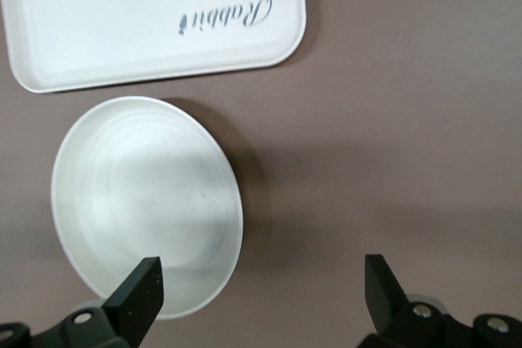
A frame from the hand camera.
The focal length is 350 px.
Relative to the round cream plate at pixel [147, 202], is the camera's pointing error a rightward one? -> Yes
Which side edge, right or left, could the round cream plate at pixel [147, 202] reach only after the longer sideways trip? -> Right
